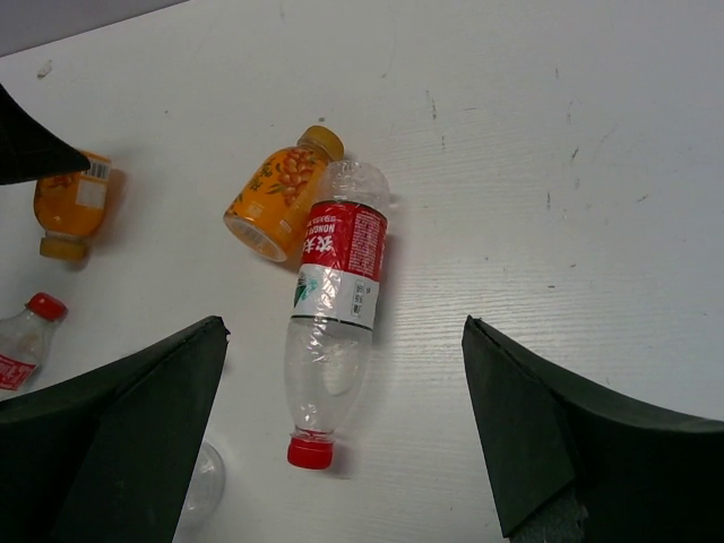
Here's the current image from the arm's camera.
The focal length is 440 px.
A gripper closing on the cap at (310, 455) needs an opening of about 0.019 metres.
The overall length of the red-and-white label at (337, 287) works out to 0.088 metres.
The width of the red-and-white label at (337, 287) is 0.059 metres.
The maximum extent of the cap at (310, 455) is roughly 0.031 metres.
